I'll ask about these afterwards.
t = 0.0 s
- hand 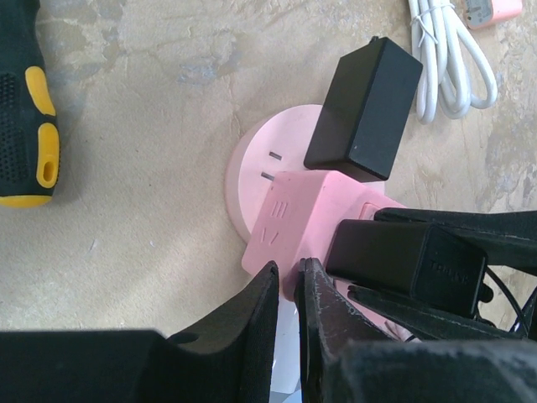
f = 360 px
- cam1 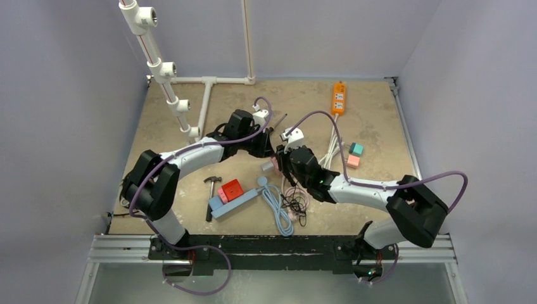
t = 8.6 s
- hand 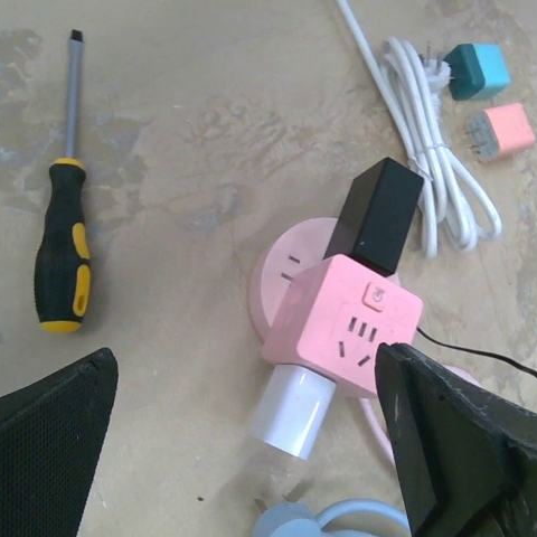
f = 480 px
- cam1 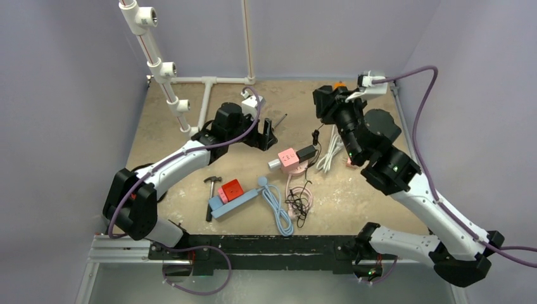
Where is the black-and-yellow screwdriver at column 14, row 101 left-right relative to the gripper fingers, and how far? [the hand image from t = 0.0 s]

Left 11.7 cm.

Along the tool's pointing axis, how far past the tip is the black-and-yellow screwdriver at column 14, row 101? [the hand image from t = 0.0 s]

5.2 cm.

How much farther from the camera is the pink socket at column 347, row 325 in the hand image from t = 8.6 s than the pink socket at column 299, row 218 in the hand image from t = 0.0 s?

8.9 cm.

